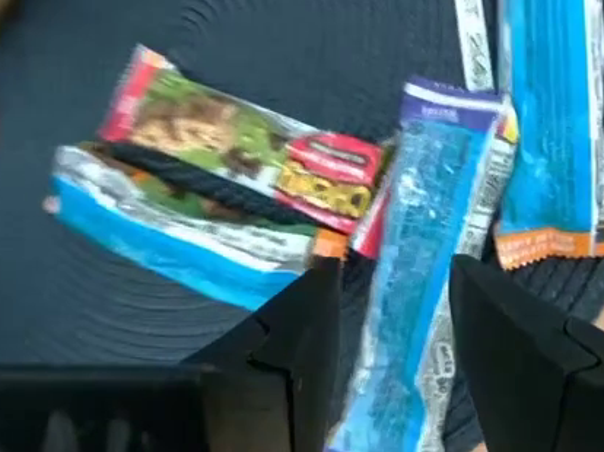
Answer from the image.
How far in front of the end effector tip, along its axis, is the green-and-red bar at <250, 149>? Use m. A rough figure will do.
Moving straight along its axis, the tool tip reaches the level of the green-and-red bar at <250, 149> after 0.07 m.
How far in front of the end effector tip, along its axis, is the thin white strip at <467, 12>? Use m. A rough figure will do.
Moving straight along its axis, the tool tip reaches the level of the thin white strip at <467, 12> after 0.09 m.
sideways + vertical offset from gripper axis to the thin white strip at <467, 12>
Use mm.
To line the gripper up with the thin white strip at <467, 12> in its own frame, it should move 32 mm right and 60 mm up.
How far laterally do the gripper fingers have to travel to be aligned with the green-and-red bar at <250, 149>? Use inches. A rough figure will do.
Laterally, the green-and-red bar at <250, 149> lies away from the gripper tips by 2 in left.
